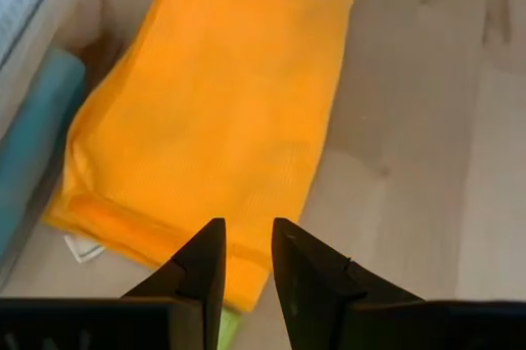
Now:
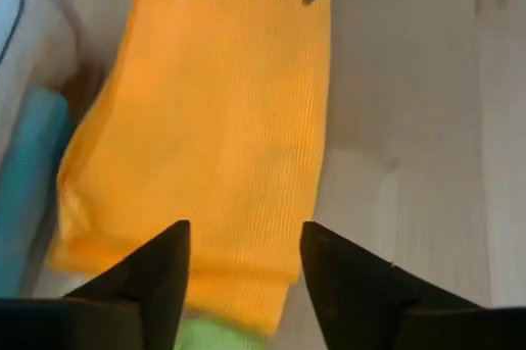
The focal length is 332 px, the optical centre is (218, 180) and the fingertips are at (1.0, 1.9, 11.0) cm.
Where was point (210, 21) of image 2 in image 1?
[233, 14]
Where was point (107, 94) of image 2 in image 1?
[122, 68]
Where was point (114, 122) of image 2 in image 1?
[126, 96]
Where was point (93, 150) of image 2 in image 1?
[103, 117]
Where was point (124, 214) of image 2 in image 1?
[124, 182]
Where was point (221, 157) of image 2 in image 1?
[225, 143]
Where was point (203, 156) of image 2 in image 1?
[208, 140]
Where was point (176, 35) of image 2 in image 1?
[198, 22]
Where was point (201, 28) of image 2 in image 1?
[223, 19]
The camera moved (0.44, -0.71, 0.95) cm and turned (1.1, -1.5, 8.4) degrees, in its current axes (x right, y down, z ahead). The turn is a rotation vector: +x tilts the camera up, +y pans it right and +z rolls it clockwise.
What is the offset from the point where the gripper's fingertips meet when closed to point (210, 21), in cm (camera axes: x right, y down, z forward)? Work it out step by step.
In image 1: (233, 14)
Lens distortion: small
Without the rotation = (233, 14) rotated by (-1.1, 1.5, -8.4) degrees = (218, 21)
Disparity in x = 218 − 210 = 8 px, too small to triangulate
Depth ≈ 22.4 cm
Right of the camera = (x − centre x) × depth / focal length = (210 − 218) × 22.4 / 332 = -0.5 cm
Down from the camera = (y − centre y) × depth / focal length = (21 − 180) × 22.4 / 332 = -10.7 cm
Offset = (right, down, depth) − fingertips = (-0.5, -10.7, 22.4) − (1.0, 1.9, 11.0) = (-1.5, -12.6, 11.4) cm
Would closing now pinch that exact spot? no
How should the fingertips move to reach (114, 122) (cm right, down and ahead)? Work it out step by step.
In image 1: (126, 96)
Lens distortion: small
Without the rotation = (126, 96) rotated by (-1.1, 1.5, -8.4) degrees = (125, 117)
Disparity in x = 125 − 114 = 11 px
Pixels from centre = 125 − 218 = -93 px
Depth = (focal length × move right − pixels from centre × move ahead) / disparity = (332 × 0.44 − (-93) × 0.95) / 11 = (146.08 − (-88.35)) / 11 = 234.43 / 11 = 21.3 cm
Right of the camera = (x − centre x) × depth / focal length = (114 − 218) × 21.3 / 332 = -6.7 cm
Down from the camera = (y − centre y) × depth / focal length = (122 − 180) × 21.3 / 332 = -3.7 cm
Offset = (right, down, depth) − fingertips = (-6.7, -3.7, 21.3) − (1.0, 1.9, 11.0) = (-7.7, -5.6, 10.3) cm
Would closing now pinch that exact spot? no
